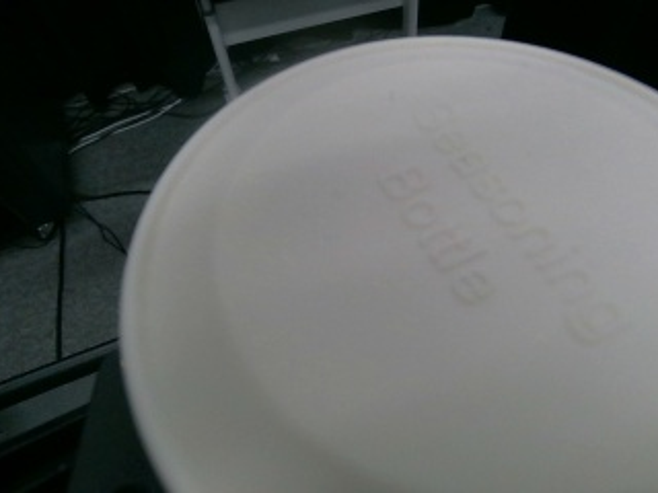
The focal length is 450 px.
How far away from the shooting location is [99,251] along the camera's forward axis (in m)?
1.655

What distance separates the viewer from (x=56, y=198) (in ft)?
5.578

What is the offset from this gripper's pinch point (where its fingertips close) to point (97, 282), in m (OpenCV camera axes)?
(-0.802, 0.115, 1.465)

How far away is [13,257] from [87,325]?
1.451ft

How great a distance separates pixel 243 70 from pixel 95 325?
4.584 feet

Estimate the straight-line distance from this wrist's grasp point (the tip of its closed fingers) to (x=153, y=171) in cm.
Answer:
193.1

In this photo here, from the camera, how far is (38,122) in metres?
1.811

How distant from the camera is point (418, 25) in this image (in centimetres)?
229.4

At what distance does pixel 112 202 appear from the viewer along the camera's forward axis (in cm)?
178.7

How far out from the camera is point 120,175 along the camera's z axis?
6.146 feet

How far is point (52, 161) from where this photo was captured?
5.866 ft

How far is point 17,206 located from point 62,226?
0.160 meters

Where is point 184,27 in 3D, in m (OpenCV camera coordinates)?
(-0.649, -0.988, 2.057)

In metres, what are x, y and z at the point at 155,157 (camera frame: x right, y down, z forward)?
(-0.722, -0.375, 1.924)

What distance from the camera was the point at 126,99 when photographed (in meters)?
2.196

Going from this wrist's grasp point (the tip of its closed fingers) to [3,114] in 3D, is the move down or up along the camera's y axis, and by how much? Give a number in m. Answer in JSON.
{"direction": "up", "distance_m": 0.448}

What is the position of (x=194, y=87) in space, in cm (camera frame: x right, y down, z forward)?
(-63.8, -76.2, 218.1)

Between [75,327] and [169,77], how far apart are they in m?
1.260

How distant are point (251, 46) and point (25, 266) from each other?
148.5 cm

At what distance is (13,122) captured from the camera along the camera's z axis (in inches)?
62.97

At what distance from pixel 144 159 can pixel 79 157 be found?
0.962 feet
